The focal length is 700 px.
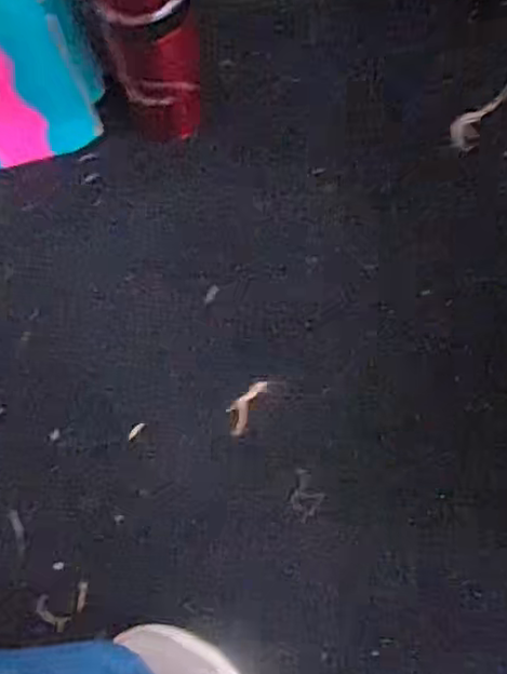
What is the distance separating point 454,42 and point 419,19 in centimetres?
3.8

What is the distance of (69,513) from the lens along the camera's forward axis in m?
0.602

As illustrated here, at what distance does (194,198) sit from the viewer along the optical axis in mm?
638

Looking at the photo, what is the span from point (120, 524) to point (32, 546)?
7.7cm

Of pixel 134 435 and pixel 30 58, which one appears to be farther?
pixel 134 435

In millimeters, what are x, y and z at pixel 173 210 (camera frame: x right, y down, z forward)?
(-73, -114, 634)

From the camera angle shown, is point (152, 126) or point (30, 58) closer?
point (30, 58)

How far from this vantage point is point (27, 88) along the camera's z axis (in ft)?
1.836

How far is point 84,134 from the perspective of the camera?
24.45 inches

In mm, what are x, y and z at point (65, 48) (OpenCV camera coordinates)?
(-147, -224, 548)

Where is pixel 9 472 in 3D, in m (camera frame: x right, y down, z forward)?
(-0.221, 0.123, 0.620)

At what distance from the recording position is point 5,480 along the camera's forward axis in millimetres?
618

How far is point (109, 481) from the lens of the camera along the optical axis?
613mm

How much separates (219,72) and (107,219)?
165 millimetres

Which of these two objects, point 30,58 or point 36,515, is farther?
point 36,515

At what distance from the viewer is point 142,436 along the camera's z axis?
24.47 inches

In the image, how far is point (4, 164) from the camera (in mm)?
635

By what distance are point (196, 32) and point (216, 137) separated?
0.290ft

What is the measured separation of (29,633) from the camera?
0.576m

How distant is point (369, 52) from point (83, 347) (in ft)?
1.210

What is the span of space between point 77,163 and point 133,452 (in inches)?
10.52
